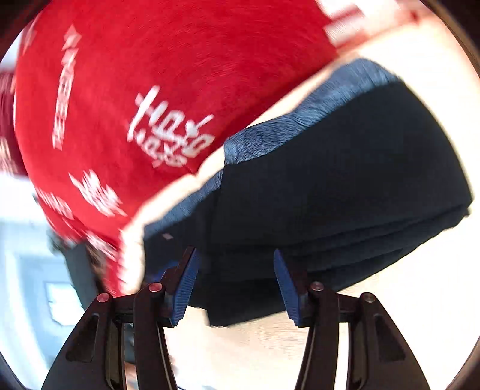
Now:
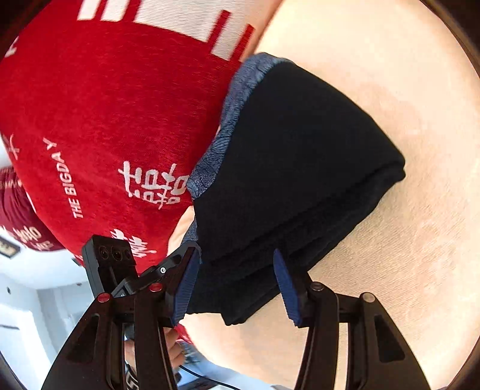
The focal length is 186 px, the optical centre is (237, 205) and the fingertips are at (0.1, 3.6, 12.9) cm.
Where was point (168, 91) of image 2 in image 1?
[262, 33]
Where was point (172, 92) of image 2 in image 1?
[265, 37]
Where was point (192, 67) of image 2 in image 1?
[302, 30]
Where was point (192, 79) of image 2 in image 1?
[295, 39]
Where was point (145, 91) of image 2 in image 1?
[237, 18]
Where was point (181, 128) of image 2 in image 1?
[249, 79]
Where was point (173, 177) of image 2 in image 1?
[197, 133]
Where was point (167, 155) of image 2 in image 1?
[210, 102]
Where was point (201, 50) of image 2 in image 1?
[318, 19]
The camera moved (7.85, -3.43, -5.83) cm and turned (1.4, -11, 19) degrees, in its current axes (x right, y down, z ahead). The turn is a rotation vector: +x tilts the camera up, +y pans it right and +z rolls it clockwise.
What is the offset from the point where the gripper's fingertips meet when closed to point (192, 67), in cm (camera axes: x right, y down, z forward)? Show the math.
Match in image 1: (302, 30)
Lens distortion: too large to triangulate
Estimated depth ≈ 17.0 cm
Right of the camera ≈ -5.2 cm
Down from the camera ≈ -16.3 cm
Offset = (right, down, depth) - fingertips = (-5.2, -16.3, 17.0) - (0.1, 3.6, 12.9) = (-5.3, -19.9, 4.1) cm
If I closed now, would that point be between the fingertips? no
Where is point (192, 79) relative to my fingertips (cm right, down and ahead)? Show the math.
Match in image 1: (295, 39)
Lens distortion: too large to triangulate
Estimated depth ≈ 18.3 cm
Right of the camera ≈ -5.4 cm
Down from the camera ≈ -15.4 cm
Offset = (right, down, depth) - fingertips = (-5.4, -15.4, 18.3) - (0.1, 3.6, 12.9) = (-5.5, -19.0, 5.4) cm
If I closed now, would that point be between the fingertips? no
